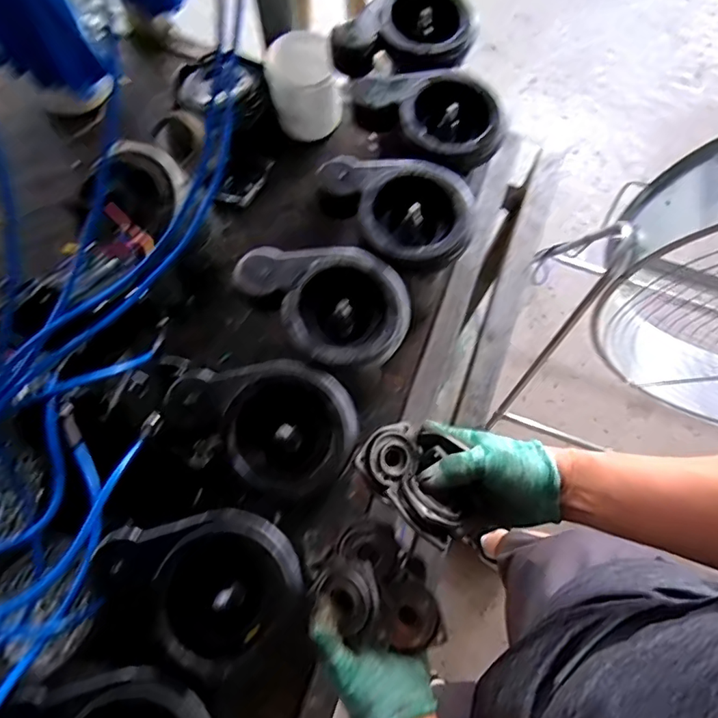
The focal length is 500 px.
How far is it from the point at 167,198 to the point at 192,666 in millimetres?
467

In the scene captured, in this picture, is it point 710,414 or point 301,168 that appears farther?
point 710,414

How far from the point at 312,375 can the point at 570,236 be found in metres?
1.399

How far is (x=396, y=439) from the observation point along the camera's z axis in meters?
0.483

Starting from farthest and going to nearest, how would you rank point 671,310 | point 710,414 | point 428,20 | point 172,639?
point 710,414 → point 671,310 → point 428,20 → point 172,639

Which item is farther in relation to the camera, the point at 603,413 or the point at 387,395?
the point at 603,413

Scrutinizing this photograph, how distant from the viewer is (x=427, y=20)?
57.2 centimetres

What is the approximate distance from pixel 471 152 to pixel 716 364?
712mm

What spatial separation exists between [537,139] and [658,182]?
42.22 inches

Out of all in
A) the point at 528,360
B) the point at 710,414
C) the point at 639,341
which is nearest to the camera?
the point at 639,341

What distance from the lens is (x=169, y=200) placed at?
0.574 m

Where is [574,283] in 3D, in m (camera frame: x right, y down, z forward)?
(0.603, -0.211, 1.407)

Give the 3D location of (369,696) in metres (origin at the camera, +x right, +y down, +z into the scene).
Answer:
(0.009, 0.281, 0.418)

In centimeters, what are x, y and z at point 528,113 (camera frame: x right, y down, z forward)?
(59.2, -85.7, 175.9)

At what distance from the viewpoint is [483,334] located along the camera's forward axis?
0.651m

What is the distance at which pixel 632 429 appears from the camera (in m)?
1.427

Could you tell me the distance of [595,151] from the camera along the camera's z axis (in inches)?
64.39

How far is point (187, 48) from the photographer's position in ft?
2.594

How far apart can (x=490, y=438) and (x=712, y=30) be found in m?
2.149

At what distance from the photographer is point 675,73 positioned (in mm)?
1714

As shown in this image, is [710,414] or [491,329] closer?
[491,329]

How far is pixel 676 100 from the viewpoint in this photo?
1692mm

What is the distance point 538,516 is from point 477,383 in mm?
214
